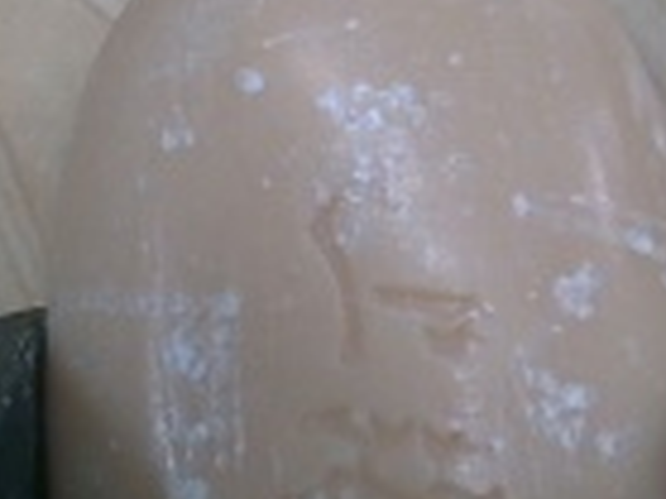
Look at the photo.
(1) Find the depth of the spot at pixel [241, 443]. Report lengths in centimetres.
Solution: Approximately 7.0 cm.
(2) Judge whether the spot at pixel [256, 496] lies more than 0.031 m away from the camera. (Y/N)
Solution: Y
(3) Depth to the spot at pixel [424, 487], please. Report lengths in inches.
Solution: It's 2.7 in away.
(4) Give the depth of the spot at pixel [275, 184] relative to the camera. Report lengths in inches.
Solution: 2.9 in, roughly.
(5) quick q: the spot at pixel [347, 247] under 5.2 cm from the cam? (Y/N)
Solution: N
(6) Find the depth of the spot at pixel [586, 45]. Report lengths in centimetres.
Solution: The depth is 8.1 cm.
